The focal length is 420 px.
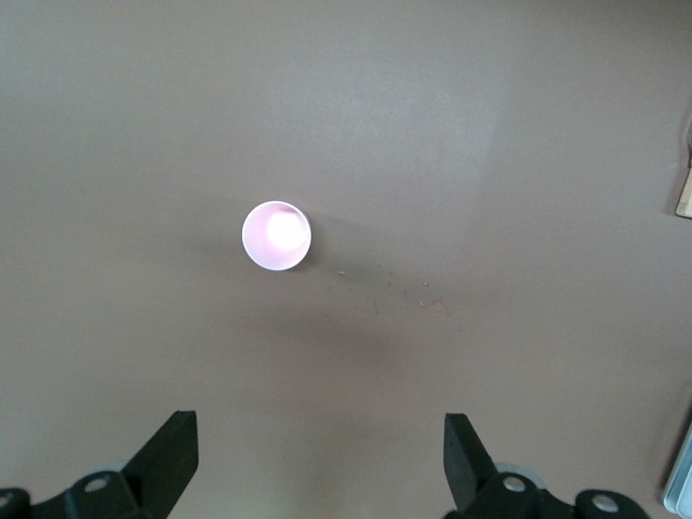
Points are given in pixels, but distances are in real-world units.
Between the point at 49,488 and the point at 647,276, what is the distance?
90.6 cm

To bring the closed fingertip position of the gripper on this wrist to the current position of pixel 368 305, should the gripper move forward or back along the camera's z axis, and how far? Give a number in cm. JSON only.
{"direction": "forward", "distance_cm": 39.7}

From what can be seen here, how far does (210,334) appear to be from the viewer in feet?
1.884

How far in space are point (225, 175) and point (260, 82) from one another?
0.398 feet

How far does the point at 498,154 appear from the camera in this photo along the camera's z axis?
0.520 m

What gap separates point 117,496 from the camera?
0.100 m

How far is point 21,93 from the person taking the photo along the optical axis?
51.7 cm

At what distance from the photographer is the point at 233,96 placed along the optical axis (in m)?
0.513

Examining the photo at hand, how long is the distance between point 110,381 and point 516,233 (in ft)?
1.947

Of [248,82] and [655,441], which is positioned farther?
[655,441]

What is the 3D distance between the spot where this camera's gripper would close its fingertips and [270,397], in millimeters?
455

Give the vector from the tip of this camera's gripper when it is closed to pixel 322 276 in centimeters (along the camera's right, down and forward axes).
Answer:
(-2.5, -4.6, 39.1)

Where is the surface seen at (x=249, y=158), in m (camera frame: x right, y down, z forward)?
(-0.126, -0.133, 0.527)

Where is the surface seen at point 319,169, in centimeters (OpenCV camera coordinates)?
(-3.8, -12.0, 52.8)

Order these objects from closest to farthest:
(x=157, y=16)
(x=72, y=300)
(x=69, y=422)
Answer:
1. (x=157, y=16)
2. (x=72, y=300)
3. (x=69, y=422)

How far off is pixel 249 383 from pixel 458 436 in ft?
1.641

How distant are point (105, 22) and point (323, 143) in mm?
297

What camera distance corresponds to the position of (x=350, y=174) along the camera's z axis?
1.735 feet

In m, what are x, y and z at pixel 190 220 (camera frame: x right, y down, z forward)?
(-0.206, -0.057, 0.544)

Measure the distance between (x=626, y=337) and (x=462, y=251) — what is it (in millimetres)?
257

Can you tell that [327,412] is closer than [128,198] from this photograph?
No

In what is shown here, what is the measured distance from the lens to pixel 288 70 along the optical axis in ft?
1.659

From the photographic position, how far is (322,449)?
0.604 metres

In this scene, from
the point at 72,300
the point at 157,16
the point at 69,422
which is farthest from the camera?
the point at 69,422

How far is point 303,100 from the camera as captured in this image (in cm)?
51.2

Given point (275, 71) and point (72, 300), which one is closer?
point (275, 71)

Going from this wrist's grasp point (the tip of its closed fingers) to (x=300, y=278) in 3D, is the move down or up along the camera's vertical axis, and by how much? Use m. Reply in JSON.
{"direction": "up", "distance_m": 0.043}
